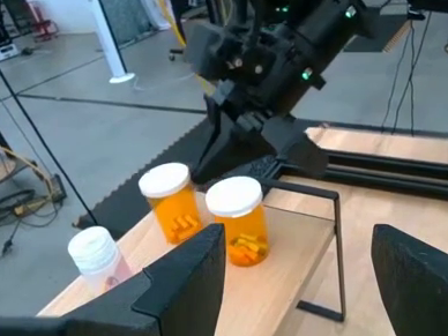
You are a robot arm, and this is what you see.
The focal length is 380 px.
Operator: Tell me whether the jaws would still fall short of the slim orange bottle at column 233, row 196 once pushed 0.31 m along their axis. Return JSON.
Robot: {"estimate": false}
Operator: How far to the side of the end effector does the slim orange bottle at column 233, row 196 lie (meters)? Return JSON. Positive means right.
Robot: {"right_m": -0.034}
